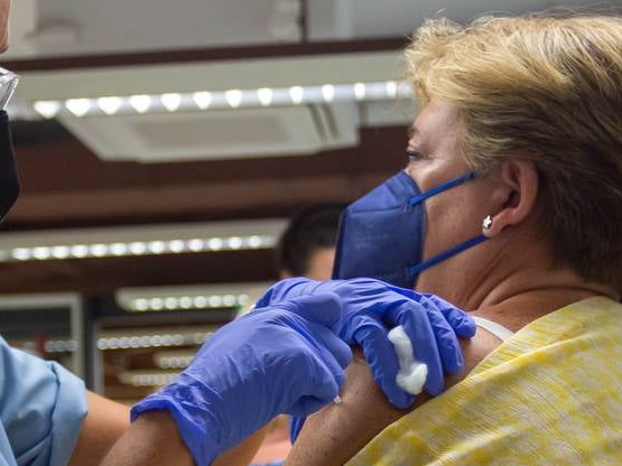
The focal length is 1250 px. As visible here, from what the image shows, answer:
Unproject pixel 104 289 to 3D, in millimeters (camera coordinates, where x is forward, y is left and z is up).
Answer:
(10916, 1816, -496)

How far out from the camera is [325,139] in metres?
5.29

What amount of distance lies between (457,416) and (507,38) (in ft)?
1.67

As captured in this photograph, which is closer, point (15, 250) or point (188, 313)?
point (15, 250)

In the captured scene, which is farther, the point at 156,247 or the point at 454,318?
the point at 156,247

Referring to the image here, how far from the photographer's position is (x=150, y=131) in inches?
201

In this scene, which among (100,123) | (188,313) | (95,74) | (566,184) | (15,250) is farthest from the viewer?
(188,313)

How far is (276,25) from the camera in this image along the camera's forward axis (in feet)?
20.3

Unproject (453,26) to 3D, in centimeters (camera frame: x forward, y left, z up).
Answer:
(174, -19, 28)

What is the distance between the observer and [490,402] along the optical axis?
132cm

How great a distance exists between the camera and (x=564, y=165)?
4.91 feet

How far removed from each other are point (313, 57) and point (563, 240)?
271 cm

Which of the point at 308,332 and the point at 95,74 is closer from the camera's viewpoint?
the point at 308,332

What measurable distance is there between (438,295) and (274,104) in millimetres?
3115

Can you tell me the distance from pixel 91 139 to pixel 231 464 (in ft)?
11.9

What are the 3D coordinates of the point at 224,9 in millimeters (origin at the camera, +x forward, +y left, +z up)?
(6232, 429, 1100)

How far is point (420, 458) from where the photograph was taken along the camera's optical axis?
4.25ft

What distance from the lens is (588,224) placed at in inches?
59.4

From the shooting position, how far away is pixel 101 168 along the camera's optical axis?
8063 millimetres

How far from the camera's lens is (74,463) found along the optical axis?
1890mm

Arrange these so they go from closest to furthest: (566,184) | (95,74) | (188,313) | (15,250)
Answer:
(566,184)
(95,74)
(15,250)
(188,313)

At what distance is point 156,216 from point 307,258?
5.37 metres

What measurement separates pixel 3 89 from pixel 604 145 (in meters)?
0.71
